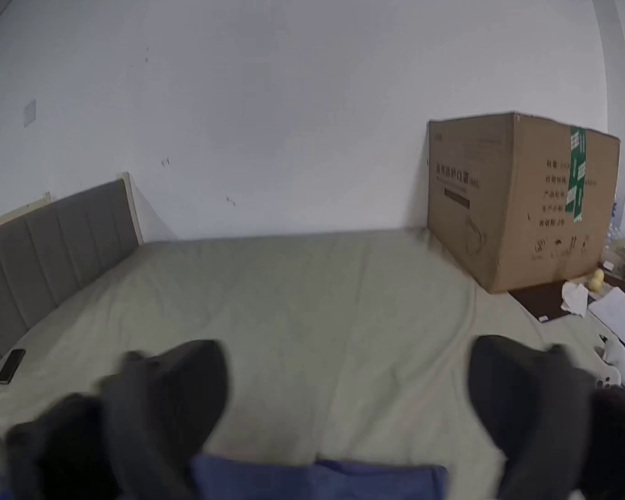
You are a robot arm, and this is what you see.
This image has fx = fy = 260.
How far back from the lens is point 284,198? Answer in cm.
117.2cm.
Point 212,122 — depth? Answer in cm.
104.3cm.
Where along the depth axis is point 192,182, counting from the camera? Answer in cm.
115.8cm.
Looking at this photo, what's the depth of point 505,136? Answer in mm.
482mm.
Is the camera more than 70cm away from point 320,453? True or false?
False.
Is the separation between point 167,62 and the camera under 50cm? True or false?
False.
